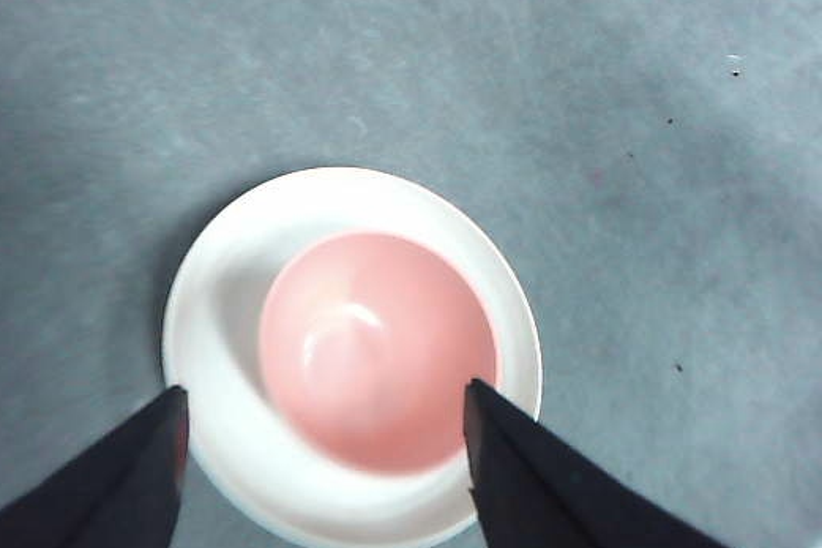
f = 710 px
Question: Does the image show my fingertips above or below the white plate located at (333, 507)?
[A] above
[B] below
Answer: [A]

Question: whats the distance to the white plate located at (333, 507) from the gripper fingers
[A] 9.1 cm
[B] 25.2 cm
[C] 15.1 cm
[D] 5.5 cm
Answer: [B]

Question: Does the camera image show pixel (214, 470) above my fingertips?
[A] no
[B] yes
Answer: [A]

